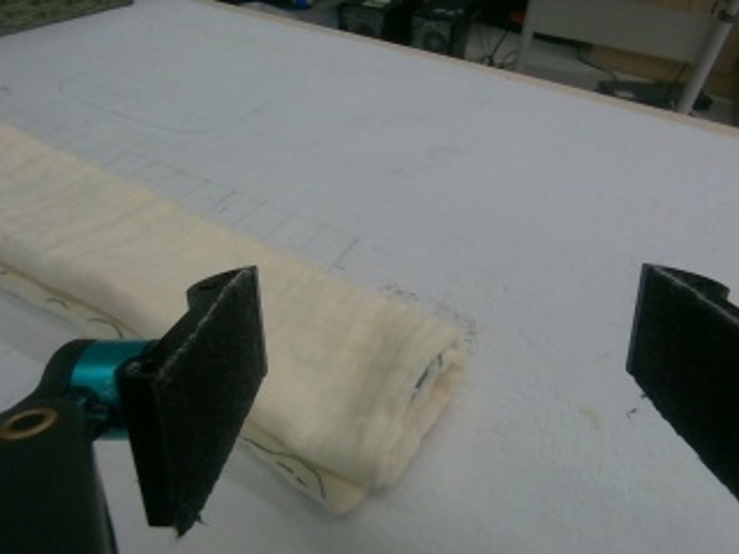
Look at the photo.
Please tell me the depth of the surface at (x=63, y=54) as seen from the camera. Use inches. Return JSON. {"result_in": 16.3}
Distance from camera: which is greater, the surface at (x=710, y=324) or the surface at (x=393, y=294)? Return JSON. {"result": "surface at (x=393, y=294)"}
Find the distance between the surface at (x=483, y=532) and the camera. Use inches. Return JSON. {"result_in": 6.0}
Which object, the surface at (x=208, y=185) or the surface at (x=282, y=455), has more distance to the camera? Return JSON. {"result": "surface at (x=208, y=185)"}
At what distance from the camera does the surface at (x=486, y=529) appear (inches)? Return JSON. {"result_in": 6.0}
